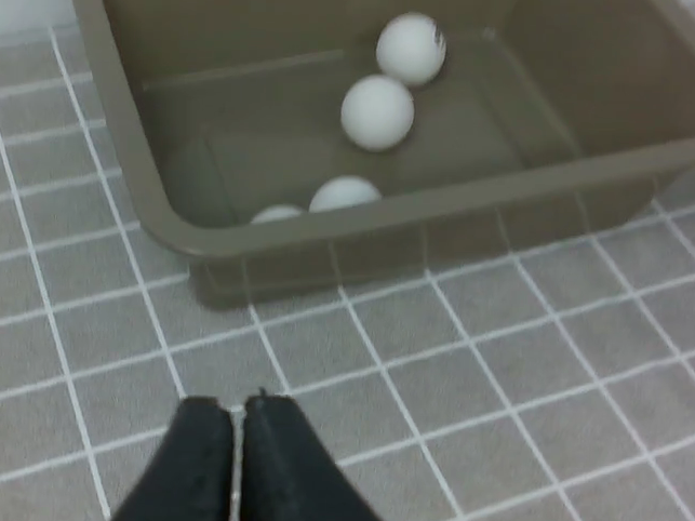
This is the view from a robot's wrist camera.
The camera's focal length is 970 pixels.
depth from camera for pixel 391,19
Roughly 609 mm
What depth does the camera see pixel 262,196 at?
Roughly 529 mm
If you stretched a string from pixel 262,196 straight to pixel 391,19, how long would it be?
Roughly 158 mm
